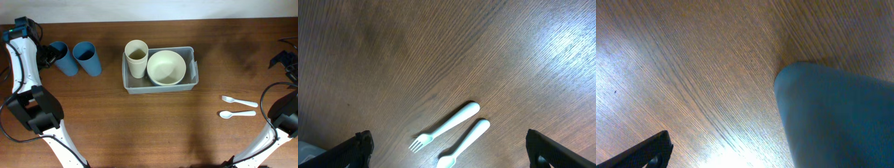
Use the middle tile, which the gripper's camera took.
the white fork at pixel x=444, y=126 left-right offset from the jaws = Left 0.2 centimetres.
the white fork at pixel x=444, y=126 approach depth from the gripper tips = 13.7 centimetres.
